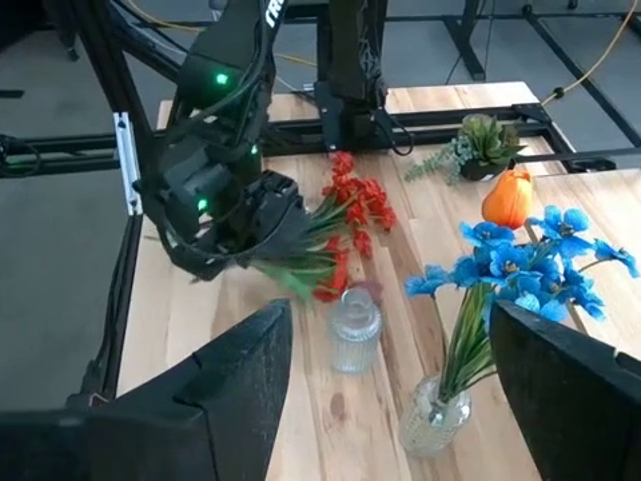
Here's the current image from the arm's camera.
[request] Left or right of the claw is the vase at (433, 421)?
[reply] right
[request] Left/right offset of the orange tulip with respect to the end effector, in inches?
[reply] 3.6 inches to the right
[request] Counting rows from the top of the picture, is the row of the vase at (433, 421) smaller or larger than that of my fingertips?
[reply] larger
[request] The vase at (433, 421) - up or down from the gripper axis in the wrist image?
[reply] down
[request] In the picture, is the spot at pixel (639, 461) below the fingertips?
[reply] yes
